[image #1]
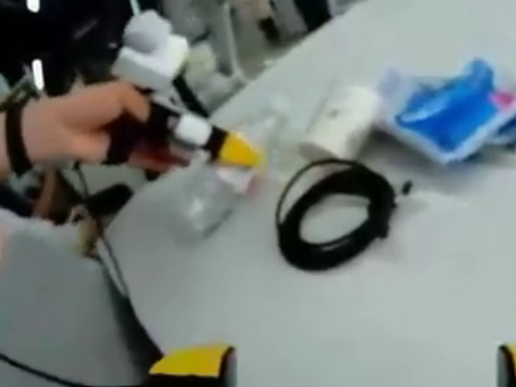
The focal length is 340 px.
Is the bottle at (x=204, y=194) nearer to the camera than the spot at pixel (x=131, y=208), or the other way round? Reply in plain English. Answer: That would be the bottle at (x=204, y=194).
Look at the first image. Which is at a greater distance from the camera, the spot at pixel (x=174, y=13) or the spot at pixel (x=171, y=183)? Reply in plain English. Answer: The spot at pixel (x=174, y=13) is the more distant one.
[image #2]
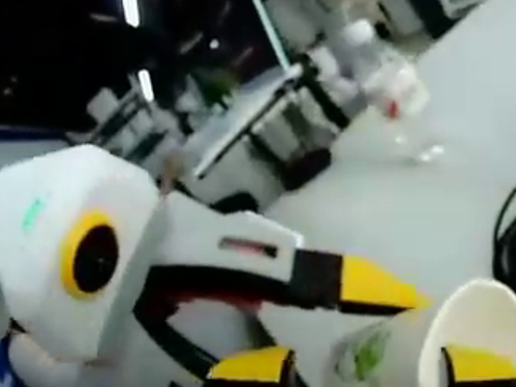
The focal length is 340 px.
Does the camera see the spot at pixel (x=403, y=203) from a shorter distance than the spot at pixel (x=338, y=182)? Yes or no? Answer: yes
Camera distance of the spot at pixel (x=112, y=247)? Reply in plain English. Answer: About 101 mm from the camera.
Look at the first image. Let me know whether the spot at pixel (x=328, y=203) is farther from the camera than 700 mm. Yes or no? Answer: no
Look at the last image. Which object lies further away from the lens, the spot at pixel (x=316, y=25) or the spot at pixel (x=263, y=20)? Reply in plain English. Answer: the spot at pixel (x=316, y=25)
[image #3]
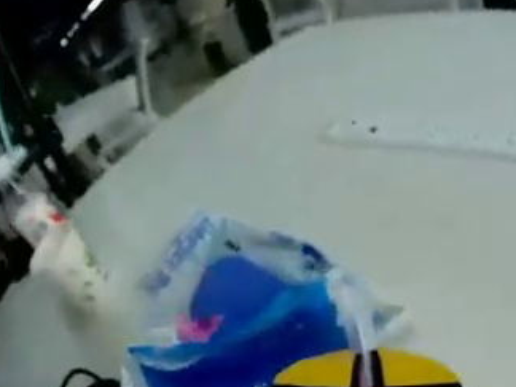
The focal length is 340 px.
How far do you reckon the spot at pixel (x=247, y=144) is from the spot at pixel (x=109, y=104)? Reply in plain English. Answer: About 1719 mm apart.
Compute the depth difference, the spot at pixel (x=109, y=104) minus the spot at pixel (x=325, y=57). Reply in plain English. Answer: The gap is 1212 mm.
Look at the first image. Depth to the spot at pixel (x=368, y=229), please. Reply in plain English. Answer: 244 mm or so.
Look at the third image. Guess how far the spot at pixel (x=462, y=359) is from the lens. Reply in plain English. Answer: Approximately 141 mm.
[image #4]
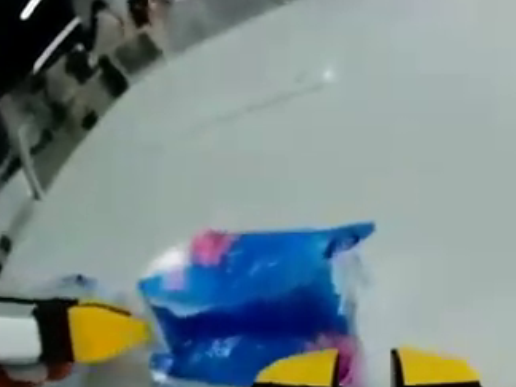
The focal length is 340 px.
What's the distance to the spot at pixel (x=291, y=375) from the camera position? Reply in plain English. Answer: The depth is 86 mm.
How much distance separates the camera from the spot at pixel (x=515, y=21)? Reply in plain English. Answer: Approximately 252 mm.
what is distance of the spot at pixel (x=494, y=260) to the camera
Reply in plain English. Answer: That's 122 mm.
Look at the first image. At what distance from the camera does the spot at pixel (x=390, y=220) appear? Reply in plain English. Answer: 254 mm from the camera.
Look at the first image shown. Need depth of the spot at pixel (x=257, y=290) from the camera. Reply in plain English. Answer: Somewhere near 283 mm.
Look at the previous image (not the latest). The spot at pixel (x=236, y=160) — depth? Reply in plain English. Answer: Approximately 427 mm.
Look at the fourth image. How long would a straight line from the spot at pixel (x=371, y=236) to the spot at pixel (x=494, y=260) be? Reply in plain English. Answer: Roughly 66 mm.
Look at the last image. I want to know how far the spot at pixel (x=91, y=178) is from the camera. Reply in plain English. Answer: Depth: 531 mm.
